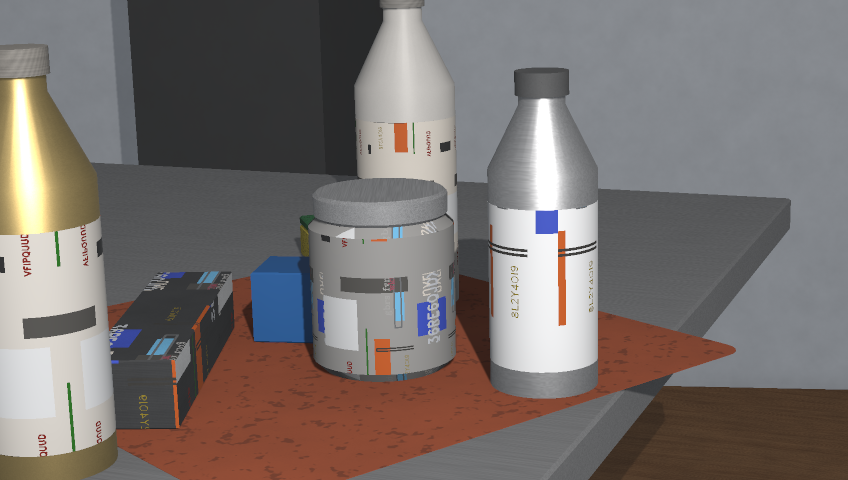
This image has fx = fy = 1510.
Q: In this picture, how far from the camera is point (535, 269)? Round it.
A: 82 centimeters
Q: Depth to the block at pixel (282, 300), please. Round it.
A: 94 centimeters
Q: Depth reading at the box at pixel (169, 347)? Round it.
A: 81 centimeters
Q: is the jar at pixel (382, 279) closer than 44 centimeters to the camera
(yes/no)
A: No
Q: depth from camera for the bottle at pixel (543, 246)
Round it.
A: 81 centimeters
Q: Is point (49, 344) nearer the camera than point (258, 36), or is it the reverse?
A: Point (49, 344)
Q: How far away does point (595, 349) sit from the point where this was shot? Round it.
A: 84 centimeters
Q: i need the depth for point (194, 86)
Round it.
A: 220 centimeters
